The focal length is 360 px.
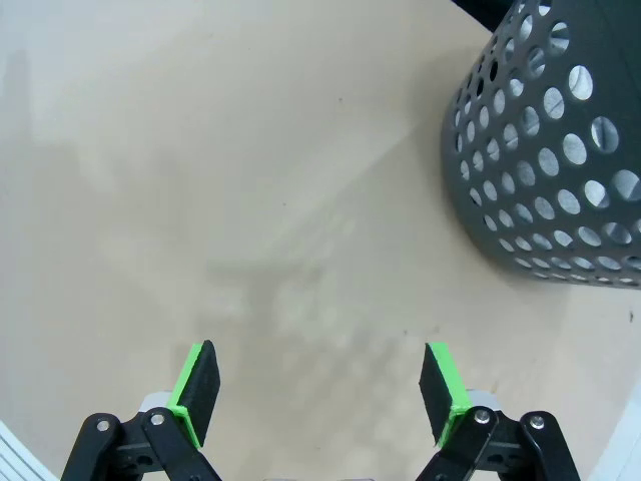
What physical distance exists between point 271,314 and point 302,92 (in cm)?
16.8

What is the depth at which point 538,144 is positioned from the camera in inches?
5.94

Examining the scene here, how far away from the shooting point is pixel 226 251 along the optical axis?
24.0 centimetres

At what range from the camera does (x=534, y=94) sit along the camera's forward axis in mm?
141

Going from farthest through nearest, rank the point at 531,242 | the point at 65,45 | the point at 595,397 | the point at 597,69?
1. the point at 595,397
2. the point at 65,45
3. the point at 531,242
4. the point at 597,69

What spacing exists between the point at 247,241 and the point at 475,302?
0.18m

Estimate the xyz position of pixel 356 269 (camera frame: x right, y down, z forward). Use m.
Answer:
(0.025, 0.013, 0.254)

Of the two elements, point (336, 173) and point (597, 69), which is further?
point (336, 173)

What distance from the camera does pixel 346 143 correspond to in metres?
0.26

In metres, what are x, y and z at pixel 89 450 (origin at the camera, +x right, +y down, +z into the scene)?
(-0.059, 0.051, 0.069)

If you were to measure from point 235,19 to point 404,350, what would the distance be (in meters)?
0.30

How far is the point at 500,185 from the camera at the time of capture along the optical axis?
200 millimetres

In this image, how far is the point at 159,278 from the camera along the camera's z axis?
23.0 centimetres

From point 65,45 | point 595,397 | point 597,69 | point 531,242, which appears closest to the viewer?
point 597,69

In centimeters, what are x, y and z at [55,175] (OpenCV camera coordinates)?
(-20.3, -5.7, 22.2)

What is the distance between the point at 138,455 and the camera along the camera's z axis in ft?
0.26

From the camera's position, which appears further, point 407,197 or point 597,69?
point 407,197

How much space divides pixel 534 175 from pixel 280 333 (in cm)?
18.4

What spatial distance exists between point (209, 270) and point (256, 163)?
0.08 m

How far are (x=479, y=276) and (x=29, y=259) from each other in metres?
0.35

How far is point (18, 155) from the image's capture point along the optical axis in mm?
216

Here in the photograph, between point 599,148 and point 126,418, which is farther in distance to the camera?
point 126,418

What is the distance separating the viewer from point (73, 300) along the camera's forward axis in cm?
21.5
